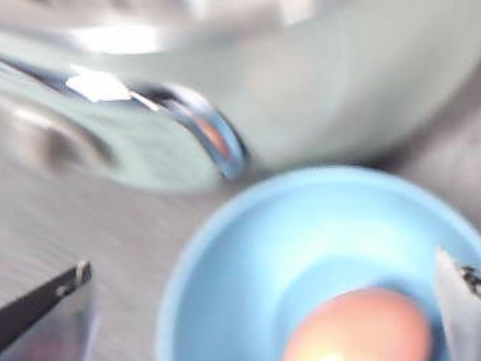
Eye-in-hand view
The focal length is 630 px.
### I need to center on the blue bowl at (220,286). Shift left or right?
The lateral correction needed for the blue bowl at (220,286) is to the left.

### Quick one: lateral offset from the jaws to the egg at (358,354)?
The sideways correction needed to align the end effector with the egg at (358,354) is 3 cm to the right.

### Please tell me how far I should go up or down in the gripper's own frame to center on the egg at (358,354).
The up/down offset of the egg at (358,354) from the tool axis, in the end effector's frame, is 7 cm down.

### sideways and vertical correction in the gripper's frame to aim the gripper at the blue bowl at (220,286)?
The sideways and vertical offset from the gripper's axis to the blue bowl at (220,286) is 2 cm to the left and 6 cm down.

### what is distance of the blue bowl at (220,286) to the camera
Relative to the camera, the blue bowl at (220,286) sits at a depth of 24 cm.

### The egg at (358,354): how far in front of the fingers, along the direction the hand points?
In the gripper's forward direction, the gap from the tips to the egg at (358,354) measures 7 cm.

